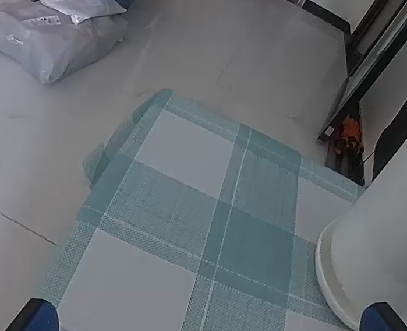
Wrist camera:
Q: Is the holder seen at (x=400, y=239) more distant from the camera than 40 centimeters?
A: Nope
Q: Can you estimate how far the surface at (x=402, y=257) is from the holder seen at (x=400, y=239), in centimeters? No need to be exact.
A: About 1 centimeter, straight-line.
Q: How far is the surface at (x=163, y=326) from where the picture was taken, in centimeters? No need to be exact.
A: Its depth is about 20 centimeters.
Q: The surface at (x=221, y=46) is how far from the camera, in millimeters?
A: It's about 1387 millimeters away.
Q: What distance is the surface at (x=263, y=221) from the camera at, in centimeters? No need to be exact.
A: Estimated at 29 centimeters.
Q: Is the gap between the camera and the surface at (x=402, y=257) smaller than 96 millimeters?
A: Nope
